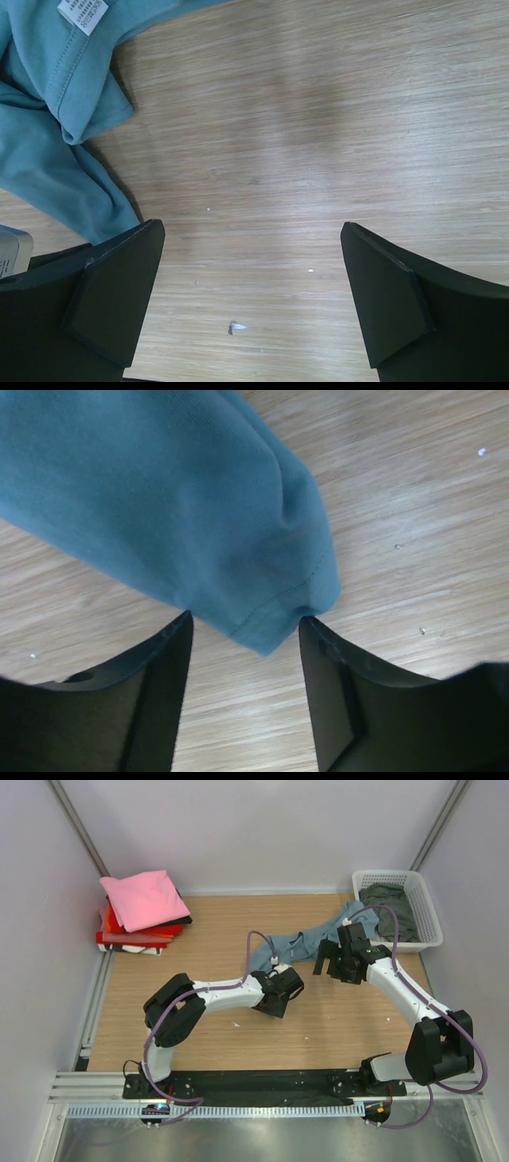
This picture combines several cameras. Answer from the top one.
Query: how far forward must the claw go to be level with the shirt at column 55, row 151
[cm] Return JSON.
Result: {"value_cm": 9.2}
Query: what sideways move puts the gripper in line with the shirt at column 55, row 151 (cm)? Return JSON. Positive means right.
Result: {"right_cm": -15.1}
